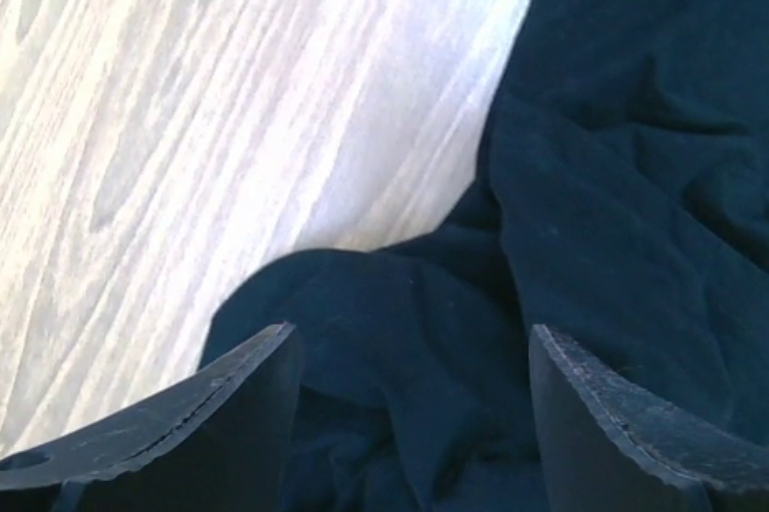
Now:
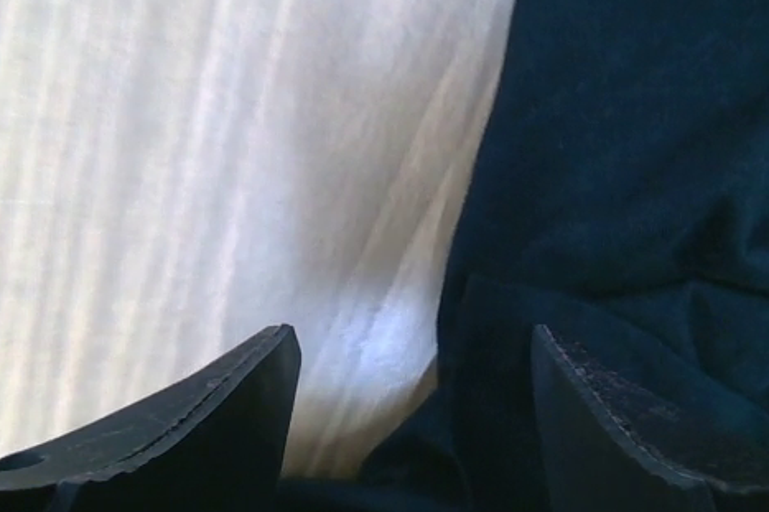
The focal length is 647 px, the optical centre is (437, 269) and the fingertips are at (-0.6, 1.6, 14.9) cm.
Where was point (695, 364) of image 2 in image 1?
[636, 170]
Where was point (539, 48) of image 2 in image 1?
out of view
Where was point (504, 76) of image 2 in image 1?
out of view
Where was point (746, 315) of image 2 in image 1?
[664, 140]
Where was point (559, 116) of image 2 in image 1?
[563, 17]
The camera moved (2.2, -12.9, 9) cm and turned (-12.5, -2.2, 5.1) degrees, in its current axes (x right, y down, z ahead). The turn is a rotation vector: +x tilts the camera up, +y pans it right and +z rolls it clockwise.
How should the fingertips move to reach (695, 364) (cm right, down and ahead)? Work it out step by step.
Match in image 1: (636, 170)
Lens distortion: small
Corrected for the turn = (636, 170) rotated by (12.5, 2.2, -5.1) degrees = (660, -5)
Shift in y = -5 − 364 = -369 px
Pixels from centre = -5 − 269 = -274 px
Depth = (focal length × move down − pixels from centre × move ahead) / shift = (647 × (-12.9) − (-274) × 9) / (-369) = (-8346.3 − (-2466)) / (-369) = -5880.3 / (-369) = 15.9 cm
Right of the camera = (x − centre x) × depth / focal length = (695 − 437) × 15.9 / 647 = 6.3 cm
Down from the camera = (y − centre y) × depth / focal length = (364 − 269) × 15.9 / 647 = 2.3 cm
From the fingertips = (right, down, depth) − fingertips = (6.3, 2.3, 15.9) − (-0.6, 1.6, 14.9) = (6.9, 0.7, 1.0) cm
If I closed now, would that point be between the fingertips? no
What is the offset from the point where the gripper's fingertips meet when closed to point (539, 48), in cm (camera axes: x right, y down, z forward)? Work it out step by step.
Match in image 1: out of view, so can't triangulate
Depth ≈ 14.5 cm
Right of the camera = (x − centre x) × depth / focal length = (539 − 437) × 14.5 / 647 = 2.3 cm
Down from the camera = (y − centre y) × depth / focal length = (48 − 269) × 14.5 / 647 = -5.0 cm
From the fingertips = (right, down, depth) − fingertips = (2.3, -5.0, 14.5) − (-0.6, 1.6, 14.9) = (2.9, -6.6, -0.4) cm
If I closed now, would that point be between the fingertips? no
